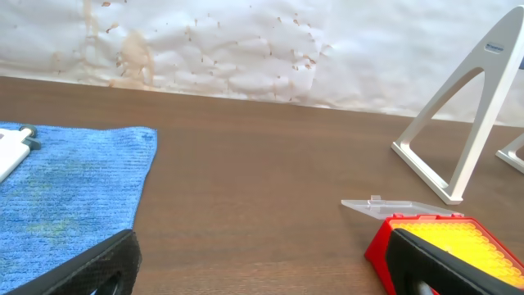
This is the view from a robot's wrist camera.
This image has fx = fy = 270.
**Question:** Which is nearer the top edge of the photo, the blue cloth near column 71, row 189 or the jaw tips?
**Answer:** the blue cloth near column 71, row 189

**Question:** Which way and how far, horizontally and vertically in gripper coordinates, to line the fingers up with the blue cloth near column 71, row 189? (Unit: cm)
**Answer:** left 23.1; down 10.9

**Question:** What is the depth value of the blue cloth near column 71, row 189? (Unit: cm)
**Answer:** 31.2

